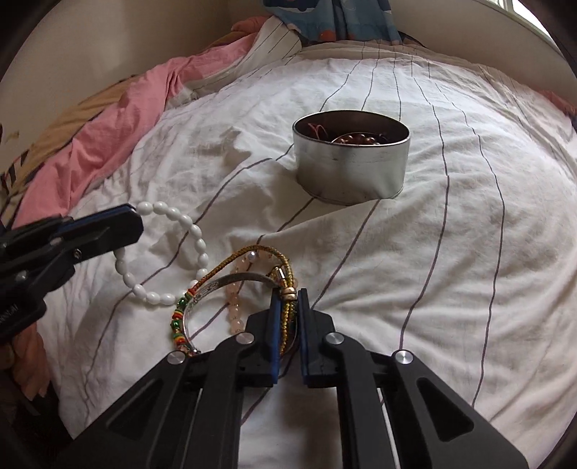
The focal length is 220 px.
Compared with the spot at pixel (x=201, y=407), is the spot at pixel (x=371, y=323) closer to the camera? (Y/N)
N
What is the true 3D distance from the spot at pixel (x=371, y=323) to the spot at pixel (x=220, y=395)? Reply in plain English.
About 86mm.
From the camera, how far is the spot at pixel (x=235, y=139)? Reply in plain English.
I'd say 203mm.
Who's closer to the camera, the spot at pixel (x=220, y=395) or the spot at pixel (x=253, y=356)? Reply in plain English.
Looks like the spot at pixel (x=220, y=395).
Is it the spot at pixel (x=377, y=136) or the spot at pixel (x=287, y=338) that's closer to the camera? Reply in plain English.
That would be the spot at pixel (x=287, y=338).
